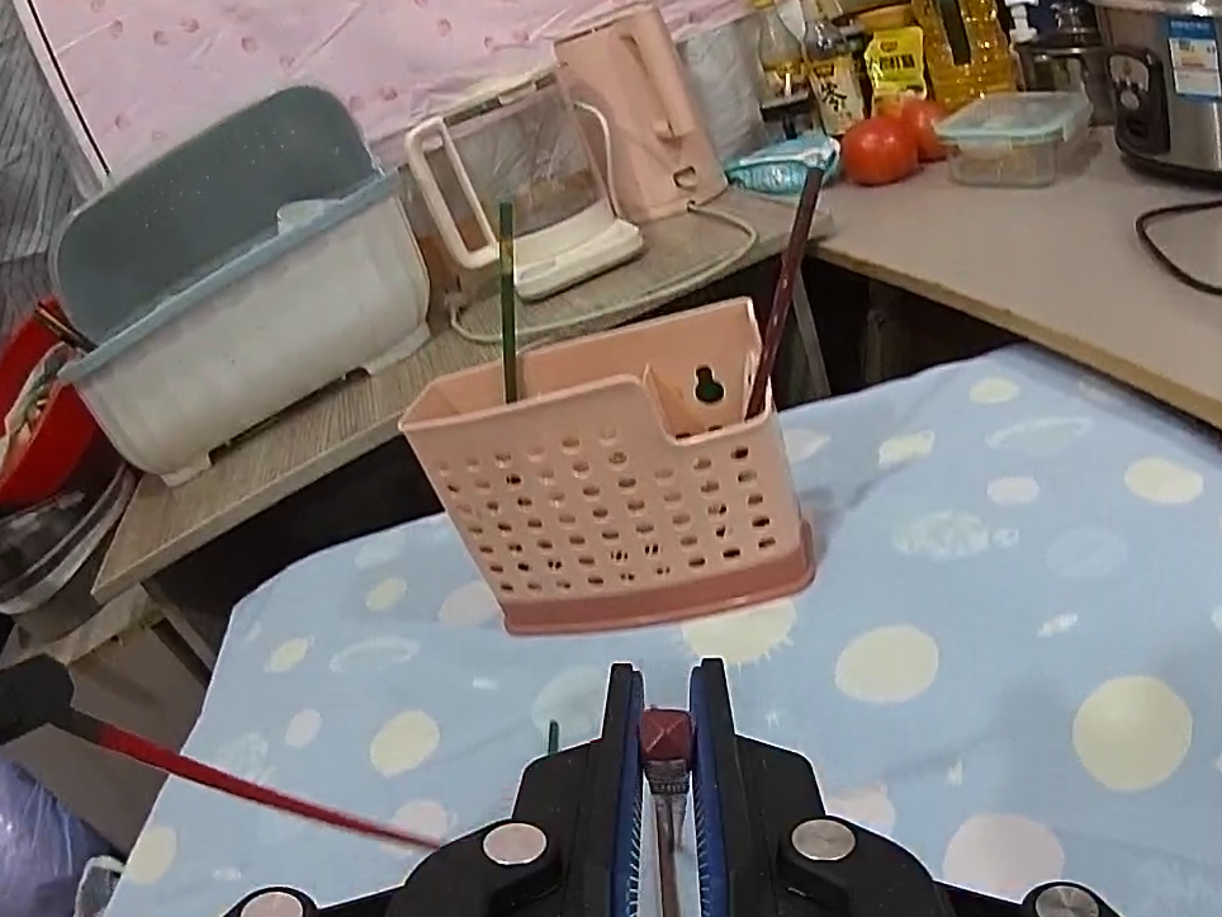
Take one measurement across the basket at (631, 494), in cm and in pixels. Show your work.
Physical size ≈ 16.0 cm
Opposite edges: (570, 342), (641, 625)
Size in pixels = √((641 − 570)² + (625 − 342)²) = 292 px
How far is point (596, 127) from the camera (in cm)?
80.6
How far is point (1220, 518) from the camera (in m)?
0.345
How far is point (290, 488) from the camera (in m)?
0.644
